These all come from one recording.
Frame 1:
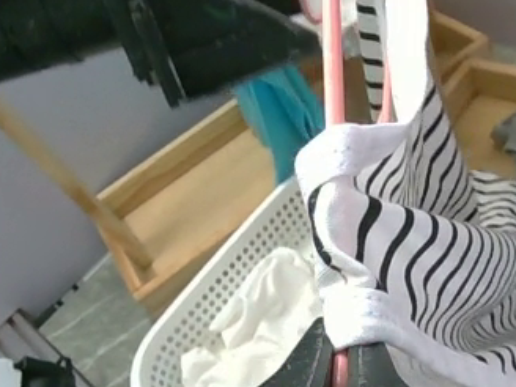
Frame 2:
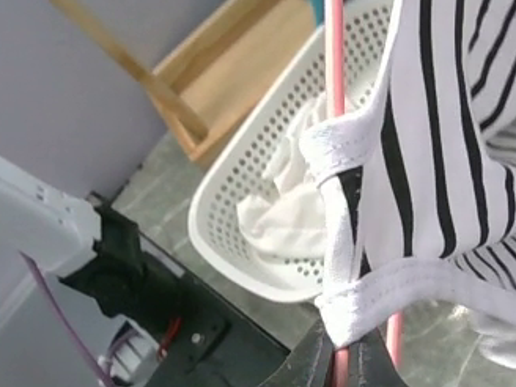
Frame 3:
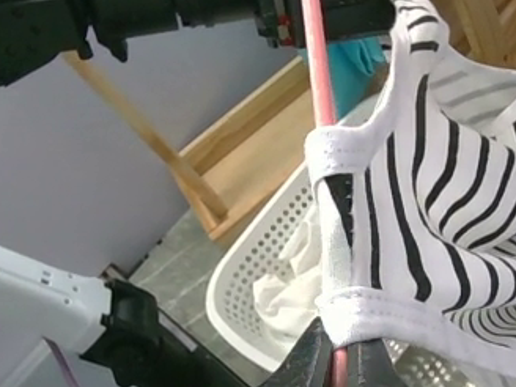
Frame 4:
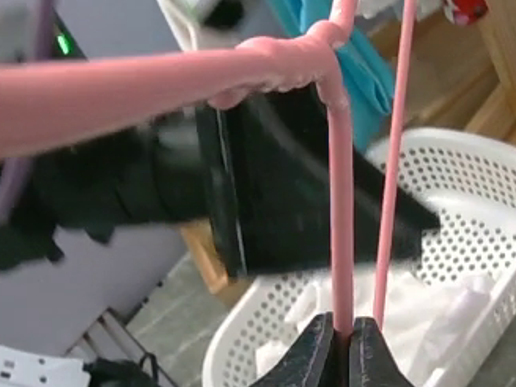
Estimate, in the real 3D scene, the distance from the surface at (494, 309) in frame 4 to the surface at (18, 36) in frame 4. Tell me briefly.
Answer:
Looks like 0.371 metres.
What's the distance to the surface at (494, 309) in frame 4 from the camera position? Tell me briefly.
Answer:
Maybe 0.466 metres.
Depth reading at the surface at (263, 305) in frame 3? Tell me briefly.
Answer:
About 0.693 metres.
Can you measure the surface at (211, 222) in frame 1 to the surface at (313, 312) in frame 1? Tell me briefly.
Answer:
Straight line: 0.263 metres.
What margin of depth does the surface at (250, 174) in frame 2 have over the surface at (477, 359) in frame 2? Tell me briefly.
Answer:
by 0.214 metres
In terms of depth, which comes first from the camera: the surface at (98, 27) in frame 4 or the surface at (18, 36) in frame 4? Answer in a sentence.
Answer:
The closer one is the surface at (18, 36) in frame 4.
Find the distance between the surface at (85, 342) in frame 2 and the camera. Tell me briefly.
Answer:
Depth: 0.793 metres.
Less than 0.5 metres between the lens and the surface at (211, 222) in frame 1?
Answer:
No.
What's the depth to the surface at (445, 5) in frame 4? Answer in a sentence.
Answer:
The surface at (445, 5) in frame 4 sits about 0.566 metres away.
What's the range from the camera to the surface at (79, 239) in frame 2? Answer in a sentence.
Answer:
It's about 0.604 metres away.
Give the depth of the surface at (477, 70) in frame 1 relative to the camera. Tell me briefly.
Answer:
Maybe 0.787 metres.
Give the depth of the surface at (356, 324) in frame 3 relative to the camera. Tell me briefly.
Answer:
About 0.123 metres from the camera.
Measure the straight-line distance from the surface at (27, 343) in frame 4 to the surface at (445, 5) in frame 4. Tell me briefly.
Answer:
Roughly 0.689 metres in a straight line.
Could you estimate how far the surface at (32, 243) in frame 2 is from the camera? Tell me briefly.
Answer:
About 0.594 metres from the camera.
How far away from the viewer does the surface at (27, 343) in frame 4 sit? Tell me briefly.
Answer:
0.882 metres or so.
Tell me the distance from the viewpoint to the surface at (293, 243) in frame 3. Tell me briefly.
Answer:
Somewhere near 0.715 metres.
